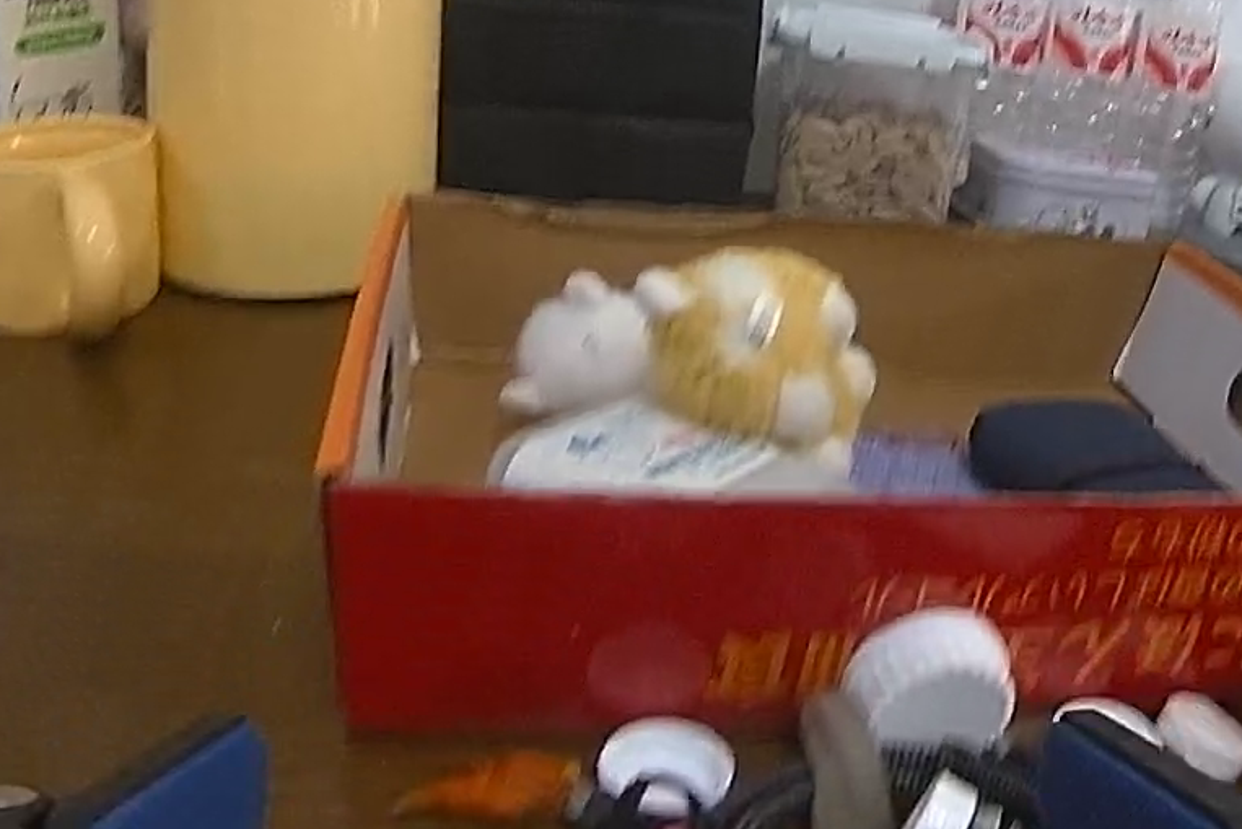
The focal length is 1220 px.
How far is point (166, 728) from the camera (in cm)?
27.6
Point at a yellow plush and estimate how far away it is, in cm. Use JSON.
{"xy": [757, 352], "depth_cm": 32.8}
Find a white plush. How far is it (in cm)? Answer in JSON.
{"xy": [585, 344], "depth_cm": 39.8}
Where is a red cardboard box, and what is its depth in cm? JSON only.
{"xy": [485, 609], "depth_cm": 26.4}
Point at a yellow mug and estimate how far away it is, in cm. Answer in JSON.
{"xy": [52, 219], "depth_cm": 45.0}
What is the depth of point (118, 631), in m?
0.31
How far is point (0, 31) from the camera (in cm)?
53.0
